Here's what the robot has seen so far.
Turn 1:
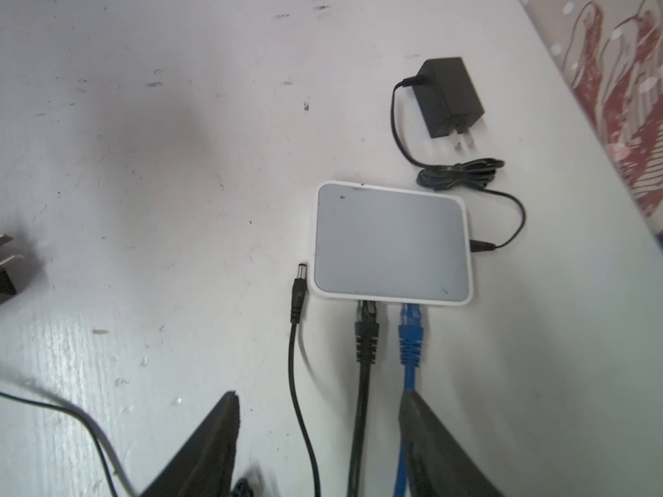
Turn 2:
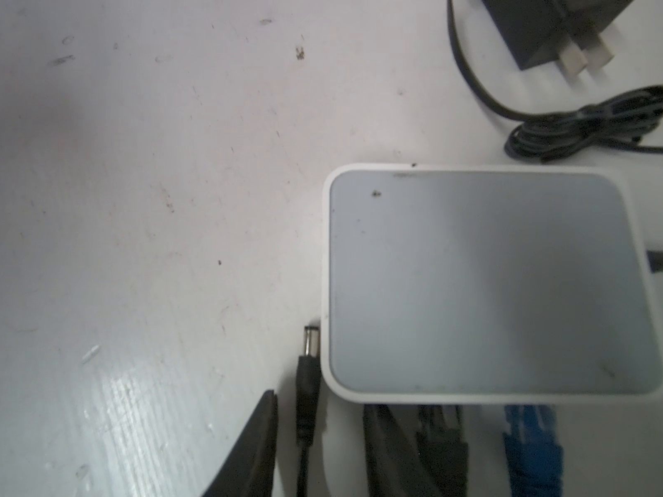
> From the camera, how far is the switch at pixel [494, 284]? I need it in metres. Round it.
0.09 m
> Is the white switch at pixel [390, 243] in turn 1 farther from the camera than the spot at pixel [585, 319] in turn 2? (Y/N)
Y
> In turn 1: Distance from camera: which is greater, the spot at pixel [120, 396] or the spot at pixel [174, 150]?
the spot at pixel [174, 150]
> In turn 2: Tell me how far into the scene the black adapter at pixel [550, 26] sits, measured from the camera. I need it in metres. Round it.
0.12 m
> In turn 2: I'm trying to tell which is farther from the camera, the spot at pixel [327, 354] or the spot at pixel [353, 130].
the spot at pixel [353, 130]
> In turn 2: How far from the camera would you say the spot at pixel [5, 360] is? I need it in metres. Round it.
0.10 m
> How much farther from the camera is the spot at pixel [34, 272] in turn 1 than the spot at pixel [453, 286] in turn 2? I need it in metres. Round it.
0.06 m
